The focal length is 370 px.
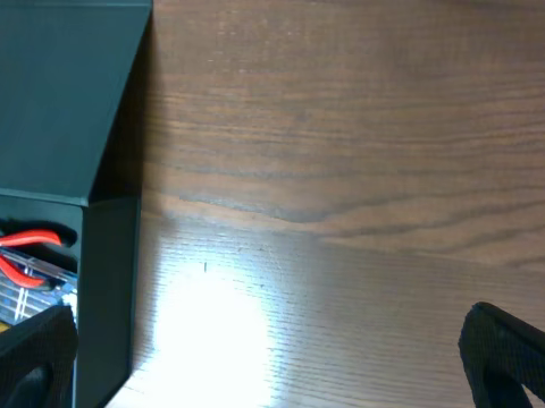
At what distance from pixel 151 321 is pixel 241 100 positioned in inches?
8.61

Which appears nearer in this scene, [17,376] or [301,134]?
[17,376]

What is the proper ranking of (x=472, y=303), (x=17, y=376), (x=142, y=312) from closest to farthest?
(x=17, y=376) < (x=472, y=303) < (x=142, y=312)

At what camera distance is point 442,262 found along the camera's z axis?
301mm

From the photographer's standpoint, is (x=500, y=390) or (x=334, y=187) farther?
(x=334, y=187)

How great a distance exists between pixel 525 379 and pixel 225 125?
0.909 ft

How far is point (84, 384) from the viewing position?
0.08 metres

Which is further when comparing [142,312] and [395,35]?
[142,312]

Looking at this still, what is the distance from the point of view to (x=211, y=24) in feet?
0.99

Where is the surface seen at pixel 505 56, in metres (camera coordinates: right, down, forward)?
(0.171, -0.109, 0.279)

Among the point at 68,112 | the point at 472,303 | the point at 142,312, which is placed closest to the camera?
the point at 68,112

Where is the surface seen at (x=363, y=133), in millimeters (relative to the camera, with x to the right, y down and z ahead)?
(72, -56, 298)

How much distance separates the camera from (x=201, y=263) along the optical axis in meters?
0.33

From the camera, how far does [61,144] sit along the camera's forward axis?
26.8cm

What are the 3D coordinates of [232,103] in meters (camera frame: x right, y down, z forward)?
(-0.034, -0.085, 0.309)

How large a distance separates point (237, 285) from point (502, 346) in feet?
0.87

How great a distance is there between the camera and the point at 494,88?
0.927ft

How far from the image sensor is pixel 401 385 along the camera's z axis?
12.44 inches

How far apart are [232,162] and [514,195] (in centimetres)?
22.1

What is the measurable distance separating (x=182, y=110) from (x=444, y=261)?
249 millimetres

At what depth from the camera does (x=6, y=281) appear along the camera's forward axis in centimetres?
34.3

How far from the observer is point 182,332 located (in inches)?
13.28

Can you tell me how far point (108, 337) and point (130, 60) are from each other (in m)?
0.23
